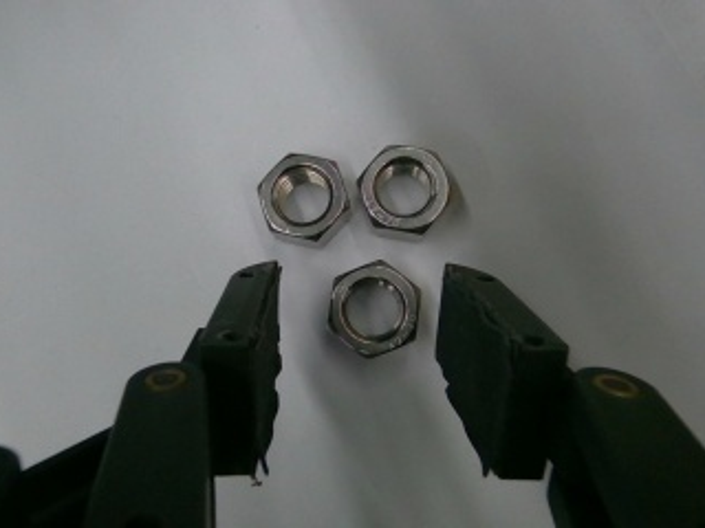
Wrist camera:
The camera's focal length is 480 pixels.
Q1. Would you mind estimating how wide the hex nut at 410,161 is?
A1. 21mm

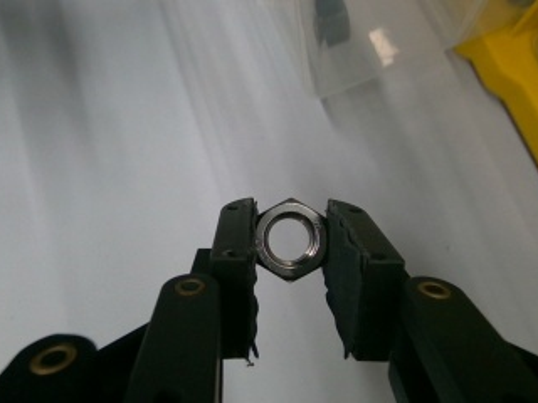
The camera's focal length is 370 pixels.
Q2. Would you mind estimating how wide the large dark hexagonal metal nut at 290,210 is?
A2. 19mm

